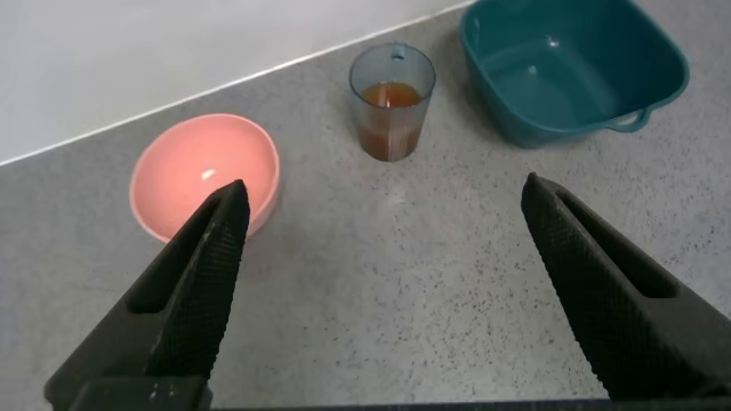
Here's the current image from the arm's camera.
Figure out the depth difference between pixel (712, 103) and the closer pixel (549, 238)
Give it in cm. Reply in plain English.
Around 35.8 cm, I think.
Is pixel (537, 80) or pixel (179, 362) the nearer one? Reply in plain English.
Looks like pixel (179, 362).
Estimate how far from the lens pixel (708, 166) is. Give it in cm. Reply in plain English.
That's 42.4 cm.
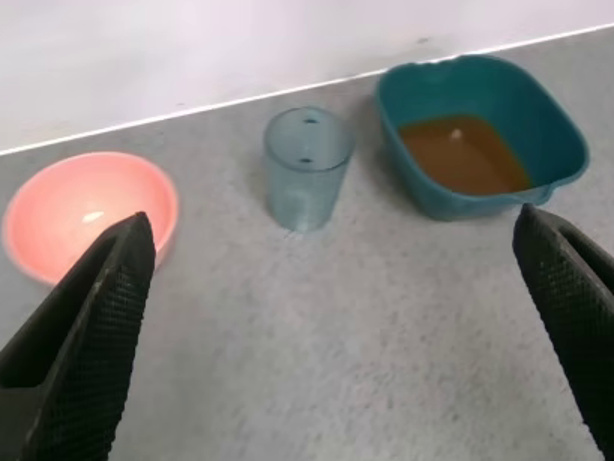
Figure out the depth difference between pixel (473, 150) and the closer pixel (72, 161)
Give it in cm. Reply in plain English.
Around 14.8 cm, I think.
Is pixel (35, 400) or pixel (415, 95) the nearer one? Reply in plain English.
Looks like pixel (35, 400).
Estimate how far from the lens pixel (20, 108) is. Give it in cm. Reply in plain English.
That's 53.3 cm.
